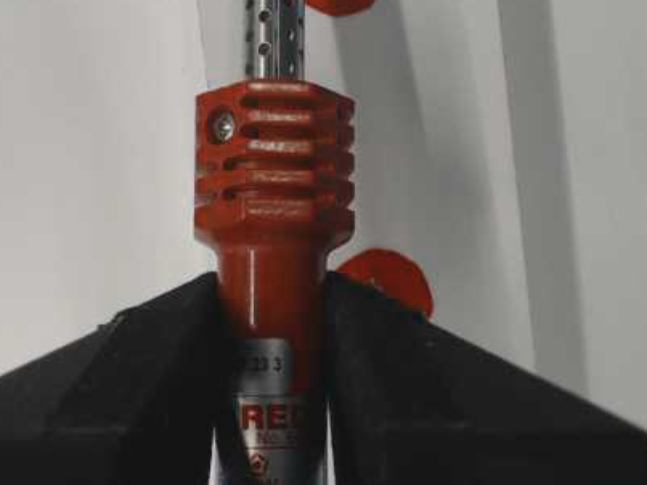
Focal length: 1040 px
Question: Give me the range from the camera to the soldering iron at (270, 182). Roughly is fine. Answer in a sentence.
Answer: The soldering iron at (270, 182) is at a depth of 6 inches.

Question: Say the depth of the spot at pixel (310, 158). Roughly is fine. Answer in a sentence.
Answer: The spot at pixel (310, 158) is at a depth of 6 inches.

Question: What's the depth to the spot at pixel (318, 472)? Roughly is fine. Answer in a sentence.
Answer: From the lens, the spot at pixel (318, 472) is about 6 inches away.

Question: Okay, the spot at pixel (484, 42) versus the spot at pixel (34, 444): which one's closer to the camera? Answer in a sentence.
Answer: In this photo, of the spot at pixel (484, 42) and the spot at pixel (34, 444), the one closer to the camera is the spot at pixel (34, 444).

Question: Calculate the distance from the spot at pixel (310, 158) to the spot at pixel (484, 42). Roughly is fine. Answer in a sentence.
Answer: Between the spot at pixel (310, 158) and the spot at pixel (484, 42), the distance is 3 inches.

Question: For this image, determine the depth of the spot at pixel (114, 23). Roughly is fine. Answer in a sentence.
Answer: The depth of the spot at pixel (114, 23) is 8 inches.

